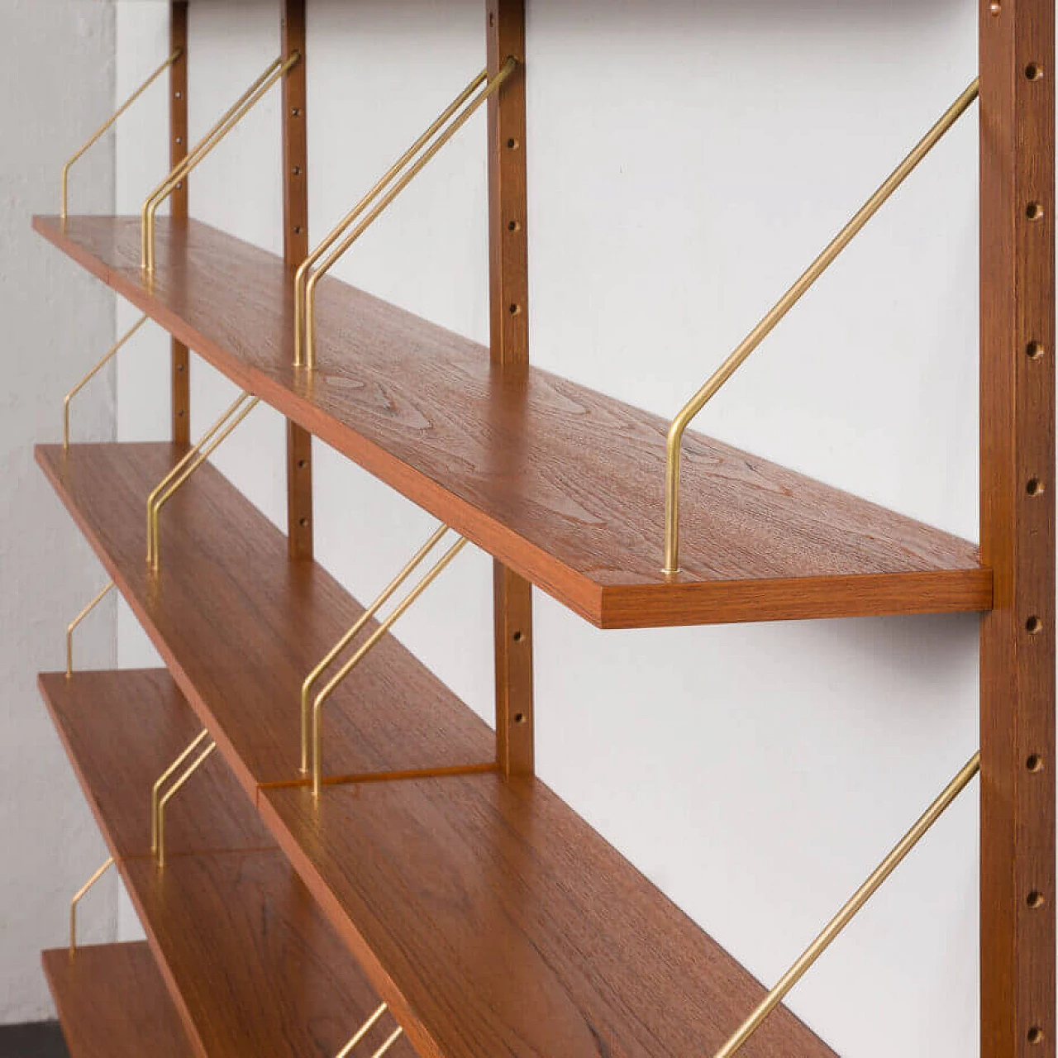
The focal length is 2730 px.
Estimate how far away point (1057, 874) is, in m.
1.320
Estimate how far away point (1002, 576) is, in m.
1.297
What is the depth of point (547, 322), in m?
1.877
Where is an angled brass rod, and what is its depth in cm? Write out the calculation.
Position in the image: (785, 307)
Opposite edges: (662, 569), (971, 83)
Span in pixels = √((971 − 662)² + (569 − 83)²) = 576 px
Real span ≈ 27.0 cm
Distance from the camera = focal length × real span ÷ span in pixels = 2730 × 27.0 ÷ 576 = 128.0 cm
